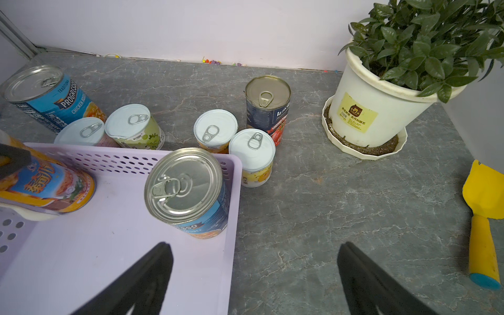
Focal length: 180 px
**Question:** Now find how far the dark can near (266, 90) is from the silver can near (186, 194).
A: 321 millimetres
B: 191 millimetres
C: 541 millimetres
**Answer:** B

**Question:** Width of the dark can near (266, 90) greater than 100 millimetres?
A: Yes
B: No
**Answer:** B

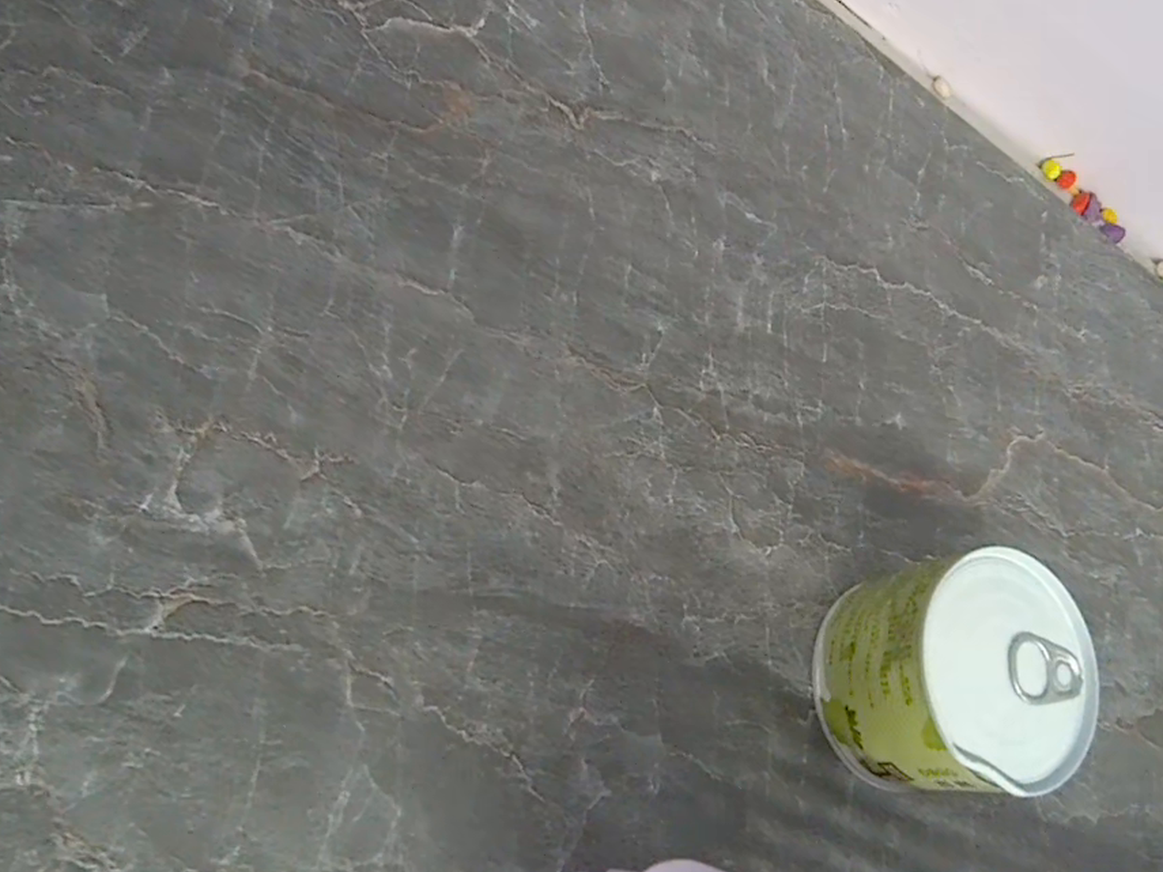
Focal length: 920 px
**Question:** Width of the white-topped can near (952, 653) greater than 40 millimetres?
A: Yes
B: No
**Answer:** A

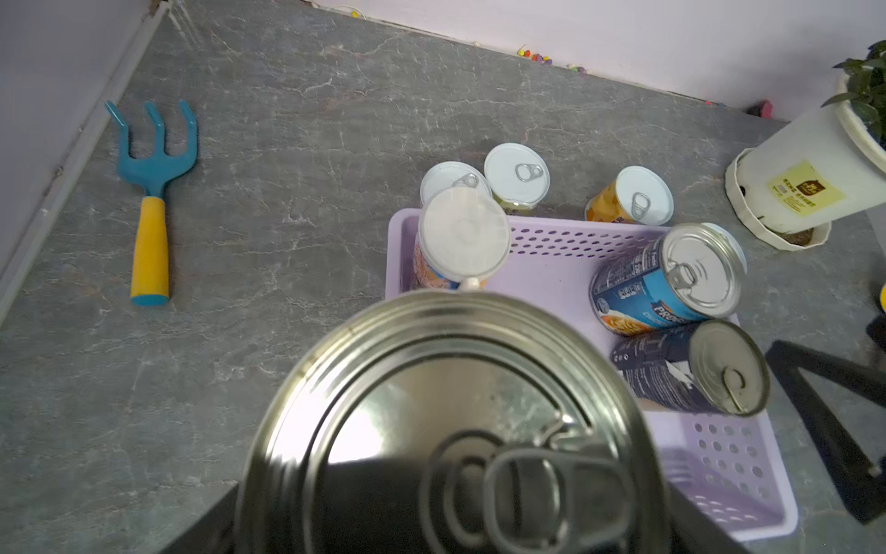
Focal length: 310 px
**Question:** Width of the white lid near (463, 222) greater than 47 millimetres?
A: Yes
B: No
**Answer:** A

